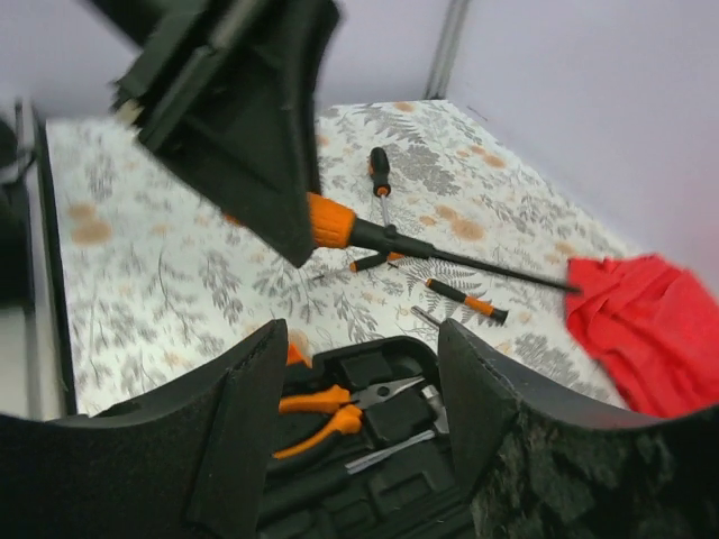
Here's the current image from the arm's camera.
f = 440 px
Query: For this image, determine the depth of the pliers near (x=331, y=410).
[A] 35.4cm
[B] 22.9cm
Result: [A] 35.4cm
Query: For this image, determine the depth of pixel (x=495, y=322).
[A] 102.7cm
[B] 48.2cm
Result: [B] 48.2cm
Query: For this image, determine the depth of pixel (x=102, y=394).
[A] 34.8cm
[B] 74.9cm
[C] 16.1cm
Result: [A] 34.8cm
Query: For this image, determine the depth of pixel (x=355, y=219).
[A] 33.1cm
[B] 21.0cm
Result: [B] 21.0cm
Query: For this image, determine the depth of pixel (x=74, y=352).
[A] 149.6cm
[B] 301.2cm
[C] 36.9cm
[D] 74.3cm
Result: [C] 36.9cm
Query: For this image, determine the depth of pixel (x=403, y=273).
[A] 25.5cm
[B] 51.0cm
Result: [B] 51.0cm
